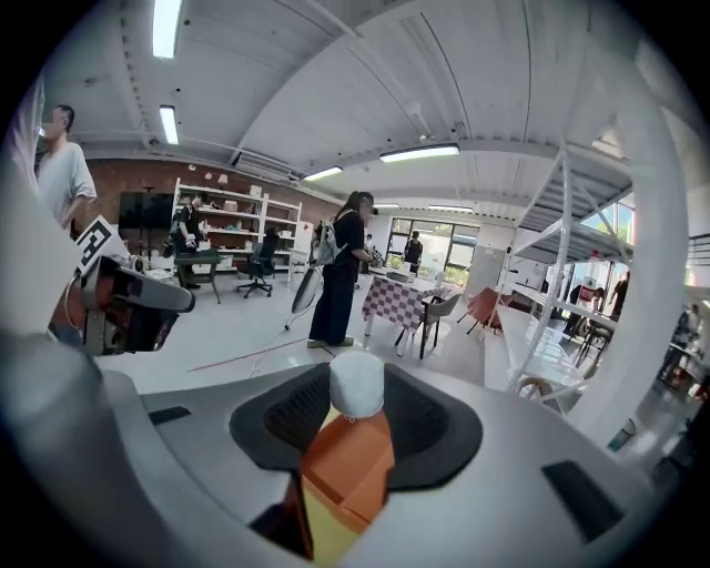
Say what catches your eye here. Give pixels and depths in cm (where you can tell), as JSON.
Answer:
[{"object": "checkered table", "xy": [403, 298], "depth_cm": 166.4}, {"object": "orange box", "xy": [346, 473]}]

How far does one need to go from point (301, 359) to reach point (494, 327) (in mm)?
3040

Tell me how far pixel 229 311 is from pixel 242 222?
120.07 inches

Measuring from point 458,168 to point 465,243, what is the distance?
2619mm

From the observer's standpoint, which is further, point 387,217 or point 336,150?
point 387,217

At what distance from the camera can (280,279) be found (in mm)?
3992

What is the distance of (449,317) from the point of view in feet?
10.206

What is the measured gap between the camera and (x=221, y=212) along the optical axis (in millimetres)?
3071

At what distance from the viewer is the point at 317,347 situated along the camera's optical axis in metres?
1.667

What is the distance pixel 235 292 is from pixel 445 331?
368.5cm

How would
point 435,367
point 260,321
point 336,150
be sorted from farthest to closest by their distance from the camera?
point 336,150 > point 260,321 > point 435,367

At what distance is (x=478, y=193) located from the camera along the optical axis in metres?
3.212

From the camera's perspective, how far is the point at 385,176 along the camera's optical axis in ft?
12.583

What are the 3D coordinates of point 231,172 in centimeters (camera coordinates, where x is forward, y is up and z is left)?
(336.1, 285.8, 324.5)

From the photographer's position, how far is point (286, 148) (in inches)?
115.02

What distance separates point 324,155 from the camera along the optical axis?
322.2 centimetres

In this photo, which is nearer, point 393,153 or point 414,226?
point 393,153

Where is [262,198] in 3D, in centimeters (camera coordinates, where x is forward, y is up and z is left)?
(378.5, 215.8, 239.7)
